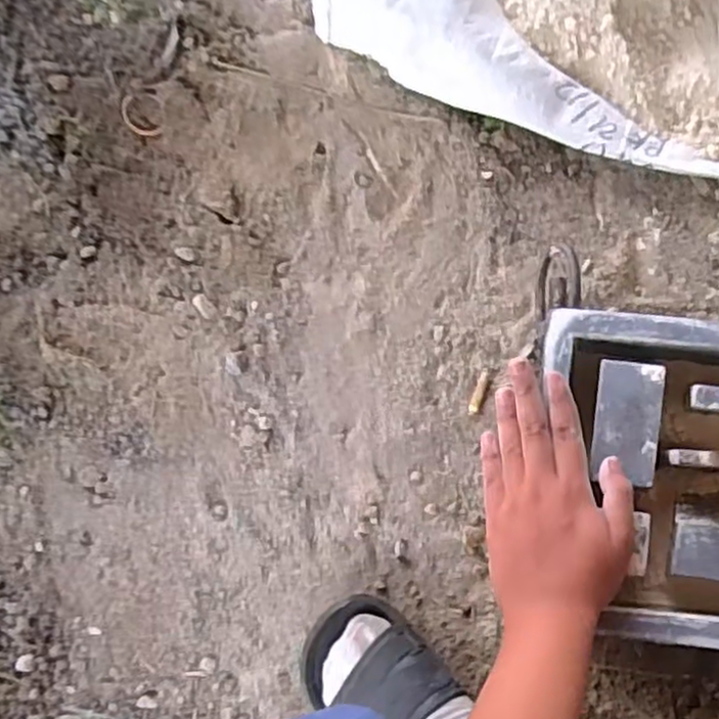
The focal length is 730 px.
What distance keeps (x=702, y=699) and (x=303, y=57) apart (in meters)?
0.701

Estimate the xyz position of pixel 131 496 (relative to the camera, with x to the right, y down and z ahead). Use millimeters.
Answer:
(-203, 140, 756)

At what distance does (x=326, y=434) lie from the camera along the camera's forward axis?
713mm

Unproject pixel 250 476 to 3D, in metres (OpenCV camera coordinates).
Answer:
(-0.093, 0.117, 0.724)

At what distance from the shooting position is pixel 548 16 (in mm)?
682

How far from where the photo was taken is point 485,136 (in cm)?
71.3

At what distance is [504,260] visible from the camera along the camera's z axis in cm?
69.6

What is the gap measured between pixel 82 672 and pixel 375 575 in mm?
290

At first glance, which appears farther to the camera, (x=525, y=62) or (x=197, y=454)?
(x=197, y=454)

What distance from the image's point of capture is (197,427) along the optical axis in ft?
2.445

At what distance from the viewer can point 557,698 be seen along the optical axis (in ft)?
1.248

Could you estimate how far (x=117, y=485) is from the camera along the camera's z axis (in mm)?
762

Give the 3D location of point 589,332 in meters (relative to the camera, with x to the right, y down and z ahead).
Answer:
(0.178, -0.019, 0.540)

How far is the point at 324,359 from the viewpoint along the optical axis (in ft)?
2.381

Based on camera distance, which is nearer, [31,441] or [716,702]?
[716,702]

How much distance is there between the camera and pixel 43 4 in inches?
33.14

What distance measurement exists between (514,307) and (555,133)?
0.518 ft

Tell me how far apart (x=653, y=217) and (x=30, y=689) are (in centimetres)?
73.0

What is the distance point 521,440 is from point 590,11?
1.305 feet

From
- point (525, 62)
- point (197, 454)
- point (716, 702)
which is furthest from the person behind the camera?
point (197, 454)

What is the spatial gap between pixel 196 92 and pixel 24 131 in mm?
163

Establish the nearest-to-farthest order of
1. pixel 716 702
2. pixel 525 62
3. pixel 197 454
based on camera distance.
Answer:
pixel 716 702, pixel 525 62, pixel 197 454
